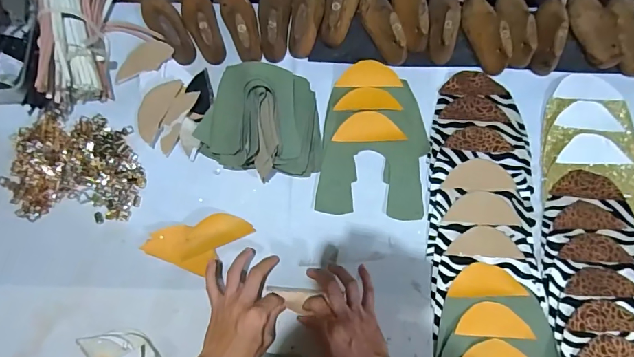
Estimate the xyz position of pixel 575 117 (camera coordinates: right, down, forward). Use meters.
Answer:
(0.401, -0.094, 0.643)

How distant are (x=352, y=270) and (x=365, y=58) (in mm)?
339

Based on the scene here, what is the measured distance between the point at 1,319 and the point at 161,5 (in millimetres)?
518

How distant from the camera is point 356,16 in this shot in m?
0.674

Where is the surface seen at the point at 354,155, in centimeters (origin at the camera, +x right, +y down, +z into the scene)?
(5.7, -3.5, 61.6)

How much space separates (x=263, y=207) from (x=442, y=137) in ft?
0.958

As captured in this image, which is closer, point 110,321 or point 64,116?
point 110,321

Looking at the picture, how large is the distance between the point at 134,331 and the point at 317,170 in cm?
34.1

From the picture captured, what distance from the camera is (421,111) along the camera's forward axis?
63.8cm

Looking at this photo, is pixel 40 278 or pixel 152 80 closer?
pixel 40 278

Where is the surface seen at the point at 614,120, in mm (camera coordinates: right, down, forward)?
(465, -90, 651)

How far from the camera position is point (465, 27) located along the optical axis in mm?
669

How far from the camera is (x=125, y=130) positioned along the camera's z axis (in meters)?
0.614

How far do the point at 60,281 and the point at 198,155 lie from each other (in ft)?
0.859

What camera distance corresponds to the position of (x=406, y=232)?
0.593 metres

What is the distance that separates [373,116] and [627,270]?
41.8cm

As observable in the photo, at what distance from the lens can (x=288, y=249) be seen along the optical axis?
1.897ft

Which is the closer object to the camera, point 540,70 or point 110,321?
point 110,321

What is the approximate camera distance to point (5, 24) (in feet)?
1.903

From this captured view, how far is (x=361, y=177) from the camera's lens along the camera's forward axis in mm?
608

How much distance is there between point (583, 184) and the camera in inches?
24.51
